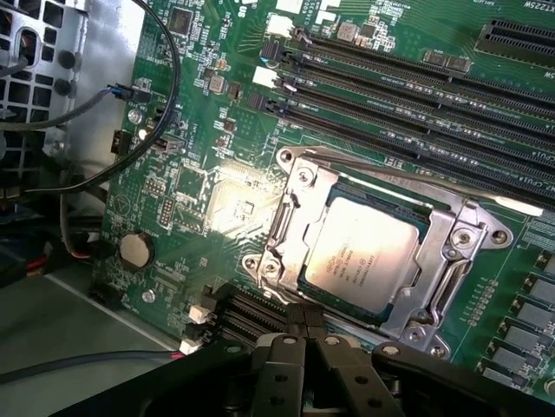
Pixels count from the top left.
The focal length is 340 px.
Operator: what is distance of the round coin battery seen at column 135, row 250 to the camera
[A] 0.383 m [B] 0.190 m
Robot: [B] 0.190 m
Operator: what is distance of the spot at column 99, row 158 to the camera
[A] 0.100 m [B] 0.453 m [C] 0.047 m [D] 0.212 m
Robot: [D] 0.212 m
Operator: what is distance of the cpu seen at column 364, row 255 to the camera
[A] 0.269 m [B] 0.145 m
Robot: [B] 0.145 m
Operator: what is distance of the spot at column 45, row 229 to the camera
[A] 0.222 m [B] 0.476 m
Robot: [A] 0.222 m
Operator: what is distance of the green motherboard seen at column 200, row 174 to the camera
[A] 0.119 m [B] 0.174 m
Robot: [B] 0.174 m
